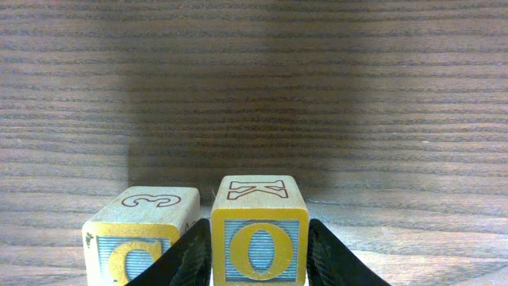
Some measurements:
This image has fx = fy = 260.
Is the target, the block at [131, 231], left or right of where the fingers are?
left
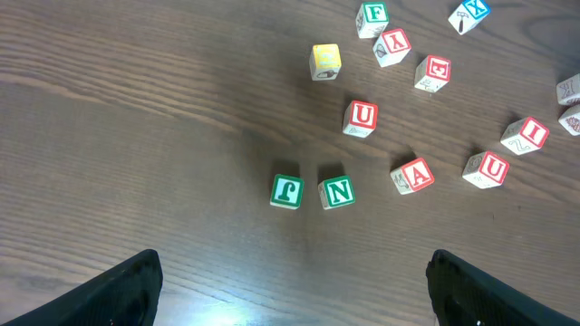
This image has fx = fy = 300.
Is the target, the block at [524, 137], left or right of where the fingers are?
right
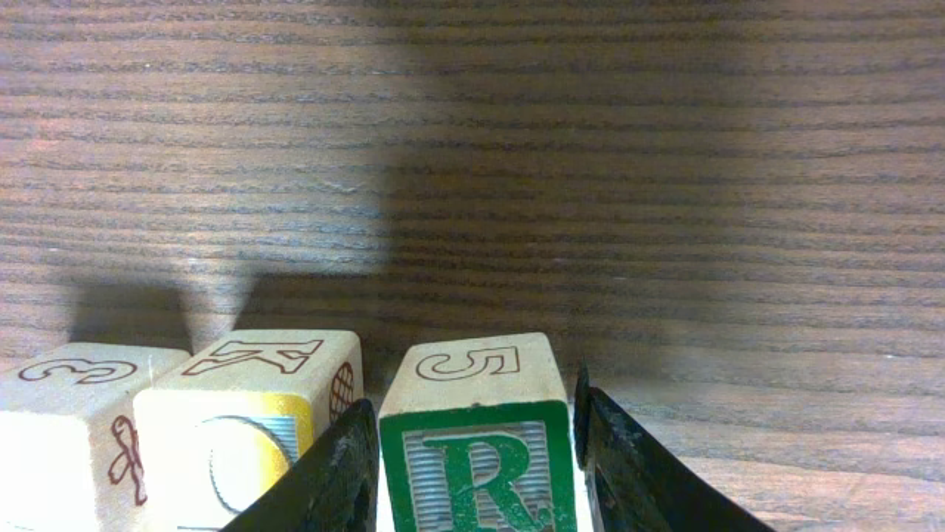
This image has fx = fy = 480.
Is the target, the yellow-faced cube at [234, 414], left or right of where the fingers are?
left
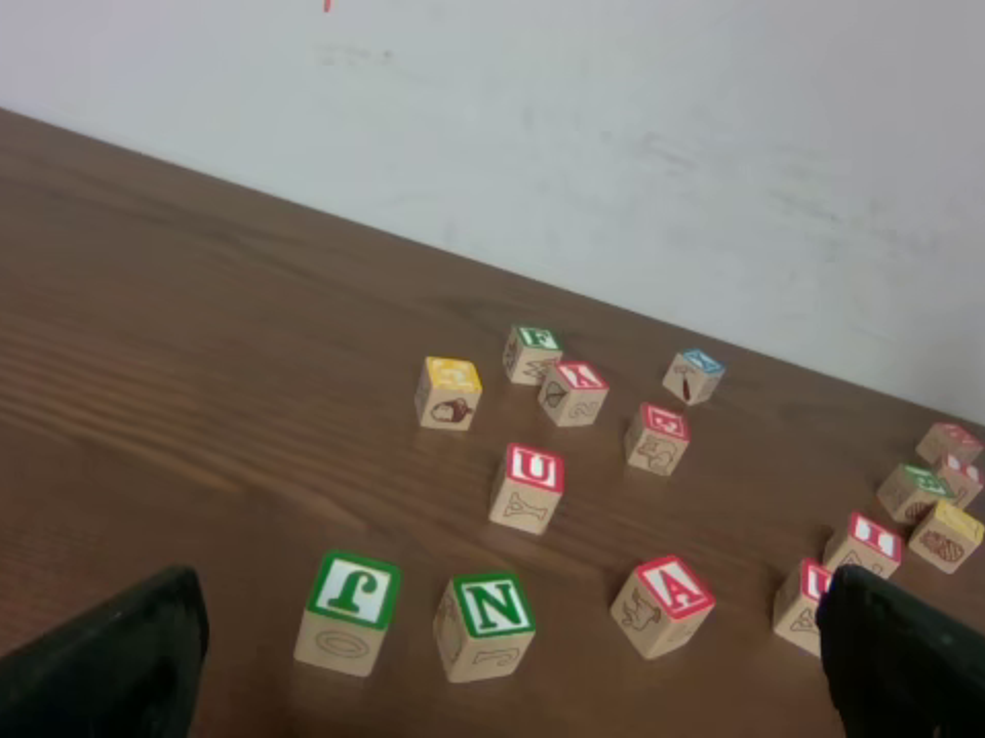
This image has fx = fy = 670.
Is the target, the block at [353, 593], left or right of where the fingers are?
left
